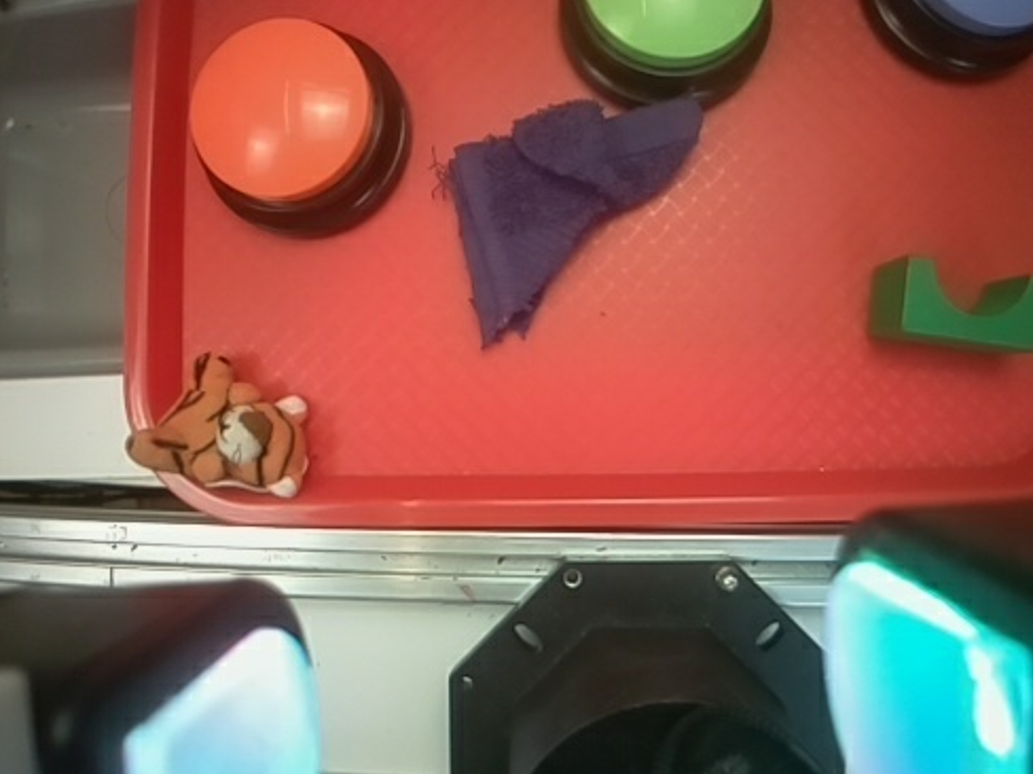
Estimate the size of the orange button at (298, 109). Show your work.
Actual size ≈ 7.2 cm
Endpoints: (191, 109), (371, 109)
Size in pixels = 371 - 191 = 180 px
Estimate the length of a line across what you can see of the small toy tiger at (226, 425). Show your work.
Actual size ≈ 4.1 cm
Endpoints: (207, 486), (240, 383)
Size in pixels = √((240 - 207)² + (486 - 383)²) = 108 px
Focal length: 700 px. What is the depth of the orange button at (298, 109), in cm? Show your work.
Distance = focal length × actual size / size in pixels = 700 × 7.2 / 180 = 28.0 cm
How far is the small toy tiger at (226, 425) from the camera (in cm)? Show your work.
Distance = focal length × actual size / size in pixels = 700 × 4.1 / 108 = 26.6 cm
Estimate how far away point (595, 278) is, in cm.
29.2
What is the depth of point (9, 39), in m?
0.295
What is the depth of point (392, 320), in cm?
28.9
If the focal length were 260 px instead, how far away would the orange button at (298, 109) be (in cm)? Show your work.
Distance = focal length × actual size / size in pixels = 260 × 7.2 / 180 = 10.4 cm
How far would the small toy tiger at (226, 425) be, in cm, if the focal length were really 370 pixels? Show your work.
Distance = focal length × actual size / size in pixels = 370 × 4.1 / 108 = 14.0 cm
